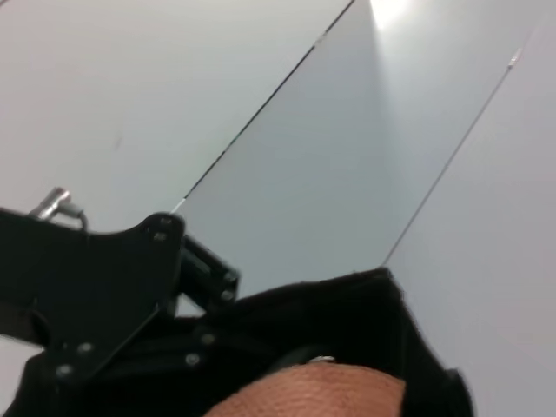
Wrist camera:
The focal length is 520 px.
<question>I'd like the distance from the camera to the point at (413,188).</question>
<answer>about 69.2 centimeters</answer>
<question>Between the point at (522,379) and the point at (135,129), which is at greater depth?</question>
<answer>the point at (135,129)</answer>
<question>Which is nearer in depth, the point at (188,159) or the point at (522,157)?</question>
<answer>the point at (522,157)</answer>
